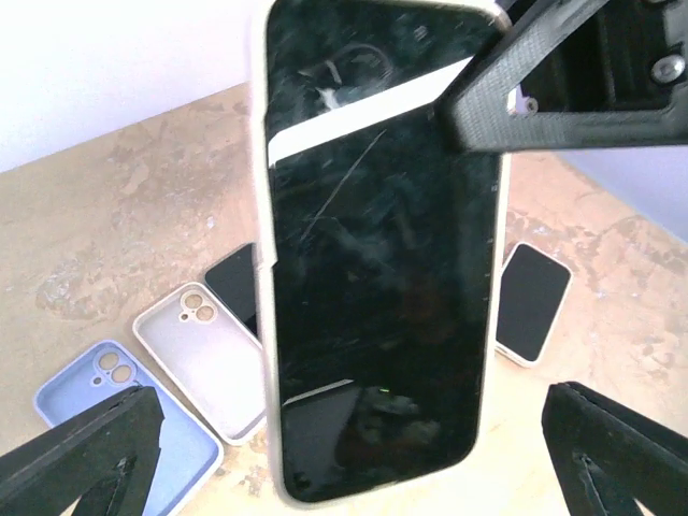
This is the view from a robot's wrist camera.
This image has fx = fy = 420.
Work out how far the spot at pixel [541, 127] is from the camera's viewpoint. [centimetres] 11.6 cm
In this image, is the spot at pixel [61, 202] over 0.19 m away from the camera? yep
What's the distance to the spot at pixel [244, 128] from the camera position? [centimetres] 55.6 cm
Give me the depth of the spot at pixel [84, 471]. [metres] 0.070 m
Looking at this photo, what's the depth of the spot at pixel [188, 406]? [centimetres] 35.3 cm
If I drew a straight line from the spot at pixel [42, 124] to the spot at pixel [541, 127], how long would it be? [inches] 20.6 in
